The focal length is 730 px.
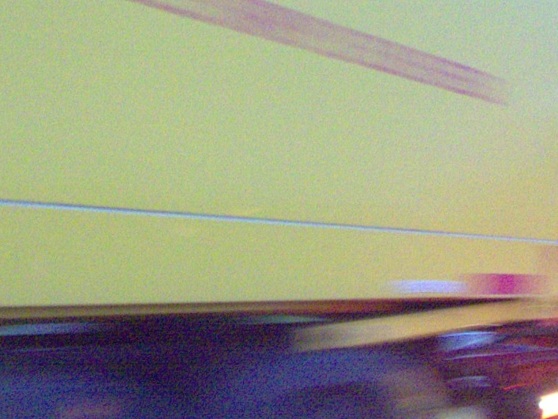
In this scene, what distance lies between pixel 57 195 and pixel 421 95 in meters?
1.73

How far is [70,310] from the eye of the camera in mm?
2279

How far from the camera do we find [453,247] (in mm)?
3368

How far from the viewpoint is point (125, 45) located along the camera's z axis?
2.31 metres

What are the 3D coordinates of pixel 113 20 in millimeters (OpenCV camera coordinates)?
(-508, -555, 2296)

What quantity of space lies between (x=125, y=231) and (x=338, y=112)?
1.04 meters

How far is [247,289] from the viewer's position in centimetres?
259

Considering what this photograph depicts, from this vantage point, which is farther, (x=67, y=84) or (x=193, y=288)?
(x=193, y=288)

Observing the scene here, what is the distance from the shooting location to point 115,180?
2282mm

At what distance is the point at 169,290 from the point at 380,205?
3.58ft

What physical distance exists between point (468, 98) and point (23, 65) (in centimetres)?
212

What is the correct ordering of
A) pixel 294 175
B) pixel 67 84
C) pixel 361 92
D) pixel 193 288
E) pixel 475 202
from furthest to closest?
pixel 475 202
pixel 361 92
pixel 294 175
pixel 193 288
pixel 67 84

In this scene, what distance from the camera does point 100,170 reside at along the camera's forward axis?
224 cm

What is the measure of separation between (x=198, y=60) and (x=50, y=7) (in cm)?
51

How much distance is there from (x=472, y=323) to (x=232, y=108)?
1690 mm

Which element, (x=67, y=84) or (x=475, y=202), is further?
(x=475, y=202)

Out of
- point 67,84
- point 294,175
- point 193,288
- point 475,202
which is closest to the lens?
point 67,84

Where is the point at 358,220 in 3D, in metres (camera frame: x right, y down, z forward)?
(0.32, 0.05, 2.95)

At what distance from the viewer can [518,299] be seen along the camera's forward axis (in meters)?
3.89

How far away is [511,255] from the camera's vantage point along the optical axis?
3640mm

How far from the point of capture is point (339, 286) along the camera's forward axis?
2882mm

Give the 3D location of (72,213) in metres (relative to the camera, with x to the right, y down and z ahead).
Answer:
(-0.61, 0.02, 2.17)

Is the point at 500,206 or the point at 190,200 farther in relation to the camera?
the point at 500,206
